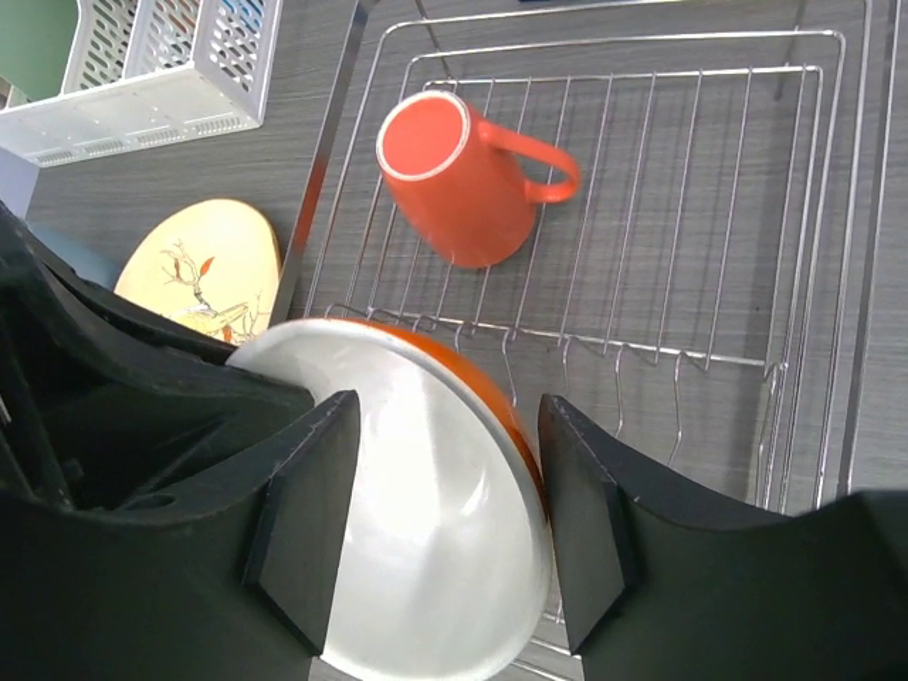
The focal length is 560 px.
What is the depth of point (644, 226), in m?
0.38
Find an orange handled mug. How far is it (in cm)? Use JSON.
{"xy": [461, 190], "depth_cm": 31.1}
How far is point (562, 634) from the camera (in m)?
0.34
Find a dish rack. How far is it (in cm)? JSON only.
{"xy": [688, 298], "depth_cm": 36.2}
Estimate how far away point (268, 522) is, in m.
0.08
